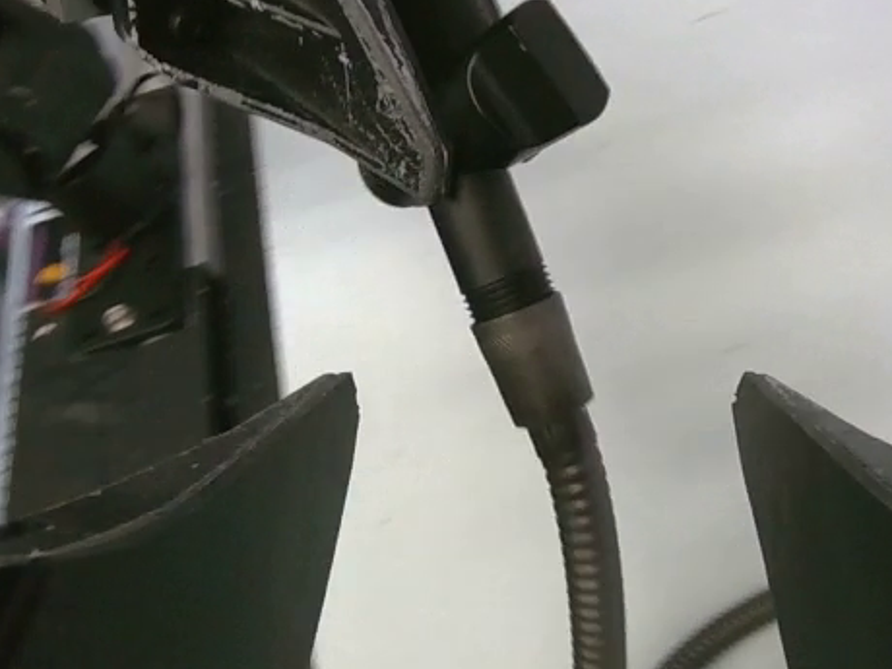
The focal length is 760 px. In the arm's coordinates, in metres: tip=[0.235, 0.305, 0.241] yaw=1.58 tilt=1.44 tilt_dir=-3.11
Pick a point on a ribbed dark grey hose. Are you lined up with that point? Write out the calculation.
Ribbed dark grey hose: pixel (567, 445)
Where the gripper would land if lowered straight down: (564, 446)
Gap right in the image ~ 0.000 m
Gap up in the image ~ 0.000 m
Image right, in the arm's axes = (cos(yaw), sin(yaw)) = (cos(1.58), sin(1.58)) = (-0.009, 1.000)
Image up, in the arm's axes = (-sin(yaw), cos(yaw)) = (-1.000, -0.009)
Move = gap right * image right + gap up * image up = 0.000 * (-0.009, 1.000) + 0.000 * (-1.000, -0.009) = (0.000, 0.000) m
New position = tip + move = (0.235, 0.305) + (0.000, 0.000) = (0.235, 0.305) m
Distance to move = sqrt(0.000**2 + 0.000**2) = 0.000 m
Lined up (within 0.02 m)? 0.000 < 0.02, so yes
